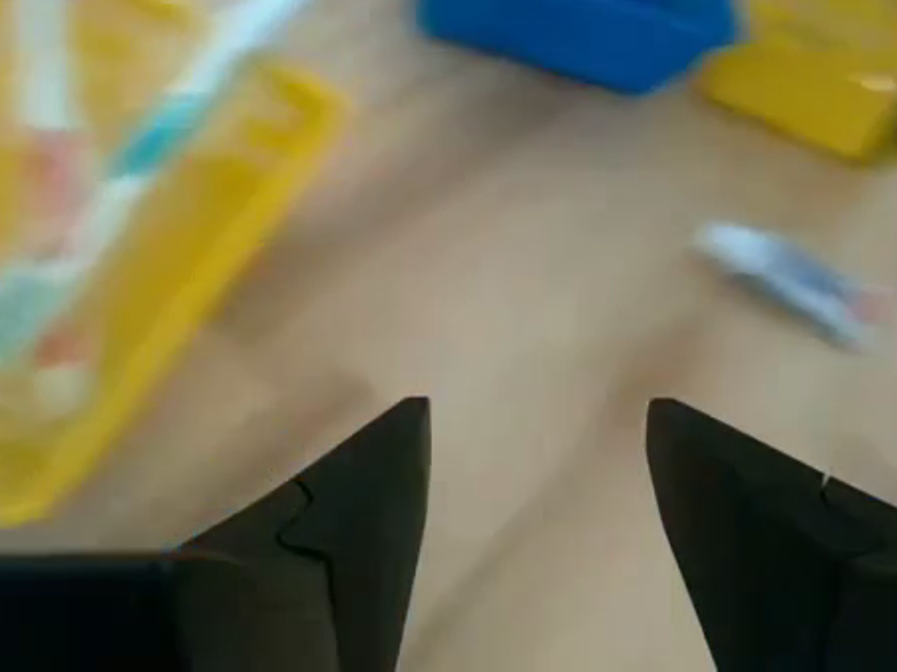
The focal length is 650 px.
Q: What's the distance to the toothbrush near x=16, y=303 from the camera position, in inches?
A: Depth: 7 in.
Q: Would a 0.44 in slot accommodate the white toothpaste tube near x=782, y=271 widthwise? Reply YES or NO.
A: NO
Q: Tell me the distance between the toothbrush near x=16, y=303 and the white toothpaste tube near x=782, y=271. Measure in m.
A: Roughly 0.30 m in a straight line.
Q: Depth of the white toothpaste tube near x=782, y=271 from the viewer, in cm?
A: 30 cm, roughly.
